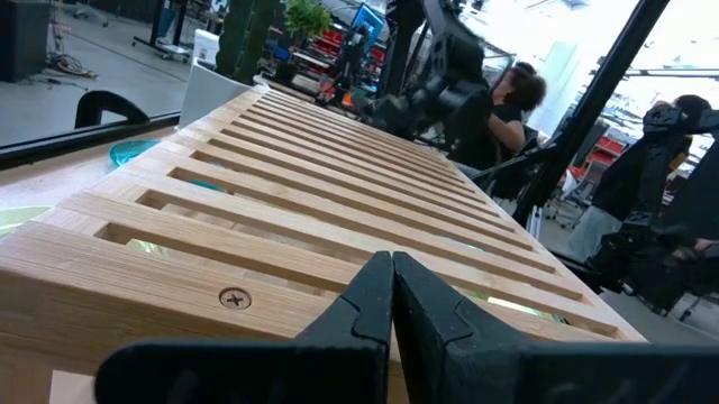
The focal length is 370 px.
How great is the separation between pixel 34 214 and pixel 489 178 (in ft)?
2.356

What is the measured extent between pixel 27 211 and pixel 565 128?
0.850m

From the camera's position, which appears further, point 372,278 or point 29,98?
point 29,98

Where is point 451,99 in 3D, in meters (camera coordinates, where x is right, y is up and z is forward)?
(0.125, 0.148, 0.509)

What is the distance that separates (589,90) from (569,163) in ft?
0.486

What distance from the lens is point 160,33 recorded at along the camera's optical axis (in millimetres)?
5019

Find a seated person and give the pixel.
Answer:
[511,107]

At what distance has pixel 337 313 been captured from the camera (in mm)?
67

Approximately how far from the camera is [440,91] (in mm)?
531

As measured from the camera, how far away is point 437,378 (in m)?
0.064

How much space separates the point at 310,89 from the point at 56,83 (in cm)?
265.1

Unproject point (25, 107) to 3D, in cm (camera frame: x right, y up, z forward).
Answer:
(-234.8, 68.3, 251.3)

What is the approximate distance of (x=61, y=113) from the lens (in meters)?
2.633

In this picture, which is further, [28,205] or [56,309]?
[28,205]

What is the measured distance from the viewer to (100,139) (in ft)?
1.697

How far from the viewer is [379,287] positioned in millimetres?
78

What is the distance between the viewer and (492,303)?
0.161 metres

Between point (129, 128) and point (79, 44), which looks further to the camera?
point (79, 44)
